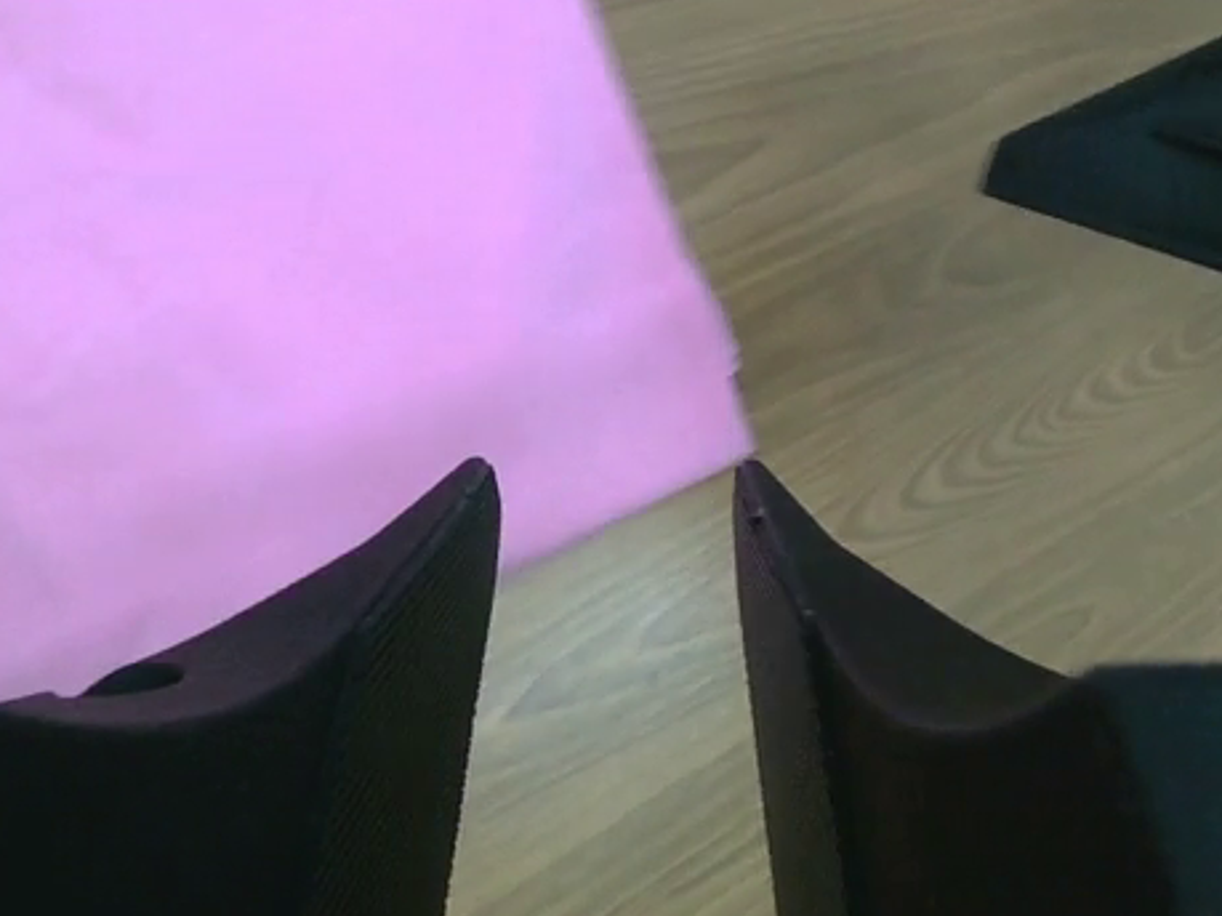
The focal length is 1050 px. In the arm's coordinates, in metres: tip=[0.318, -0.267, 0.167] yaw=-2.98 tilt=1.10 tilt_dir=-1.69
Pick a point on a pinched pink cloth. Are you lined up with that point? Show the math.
Pinched pink cloth: pixel (230, 203)
Spot straight below the gripper: (358, 504)
Gap right in the picture: about -0.040 m
Gap up in the picture: about 0.071 m
Picture right, in the arm's axes = (cos(yaw), sin(yaw)) = (cos(-2.98), sin(-2.98)) = (-0.987, -0.161)
Picture up, in the arm's axes = (-sin(yaw), cos(yaw)) = (0.161, -0.987)
Move = gap right * picture right + gap up * picture up = -0.040 * (-0.987, -0.161) + 0.071 * (0.161, -0.987) = (0.051, -0.064) m
Target = tip + move = (0.318, -0.267) + (0.051, -0.064) = (0.369, -0.331) m
Distance to move = sqrt(0.051^2 + (-0.064)^2) = 0.082 m
Lined up (within 0.02 m)? 0.082 >= 0.02, so no
